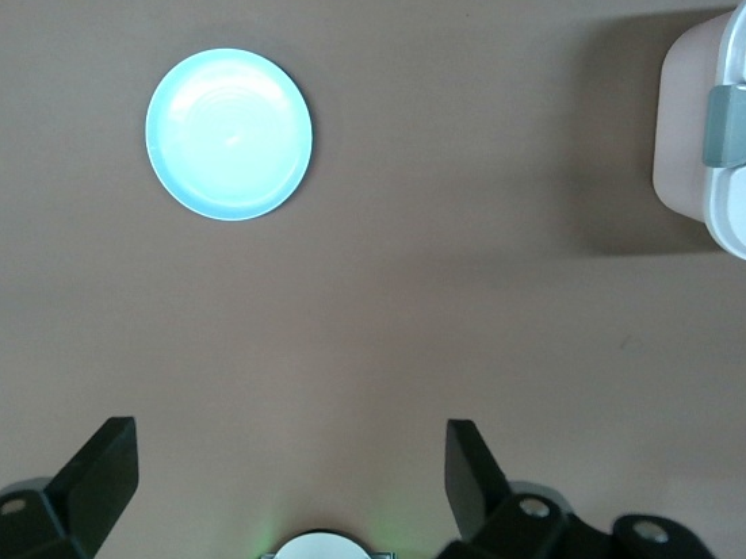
If the light blue plate at (x=228, y=122) were nudged away from the picture's centre line, which way would it travel, right or left?
(A) right (B) left
Answer:
B
Suppose you stand behind the camera facing the same way. Which shoulder, left or right, is the green component closer to?
(A) left (B) right
Answer:
B
